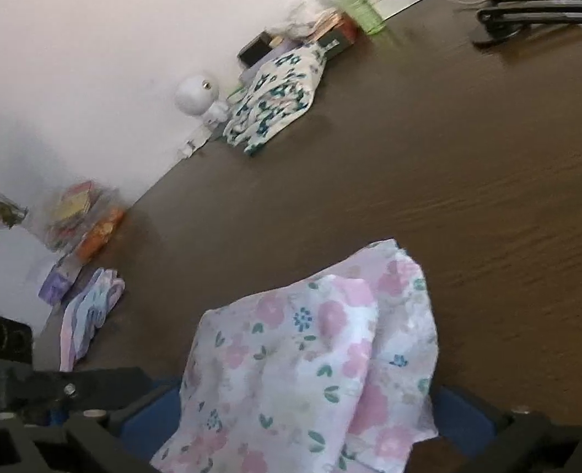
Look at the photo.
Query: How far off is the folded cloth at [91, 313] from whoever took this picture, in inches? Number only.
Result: 22.5
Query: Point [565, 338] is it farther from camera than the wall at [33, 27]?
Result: No
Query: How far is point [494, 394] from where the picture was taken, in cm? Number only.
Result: 12.9
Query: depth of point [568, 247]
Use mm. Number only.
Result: 146
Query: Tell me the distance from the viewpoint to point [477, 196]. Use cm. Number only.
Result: 20.4
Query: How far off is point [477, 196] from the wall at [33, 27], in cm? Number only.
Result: 97.6
